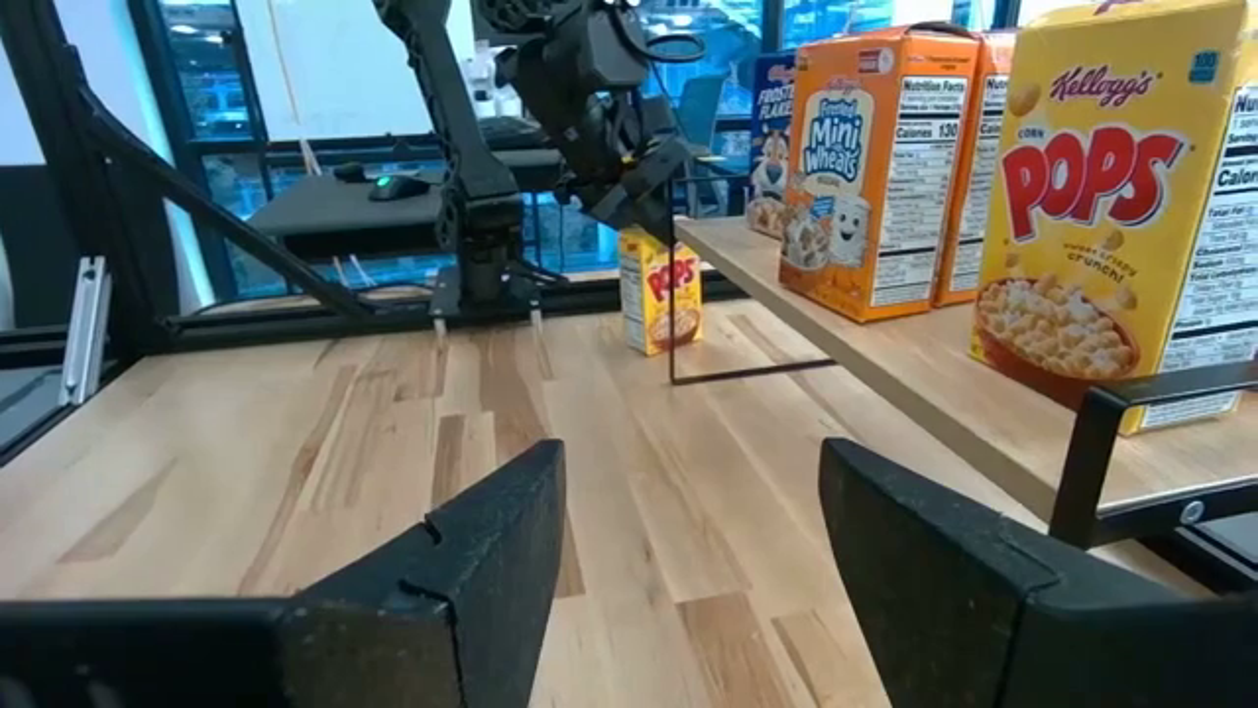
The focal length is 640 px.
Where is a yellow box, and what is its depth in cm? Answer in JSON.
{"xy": [649, 278], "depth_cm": 61.5}
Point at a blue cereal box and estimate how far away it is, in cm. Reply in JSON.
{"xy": [775, 65], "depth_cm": 42.4}
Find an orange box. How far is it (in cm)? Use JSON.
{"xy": [985, 115], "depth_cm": 27.3}
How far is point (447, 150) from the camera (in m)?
0.686
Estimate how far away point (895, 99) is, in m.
0.257
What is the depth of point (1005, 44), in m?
0.266
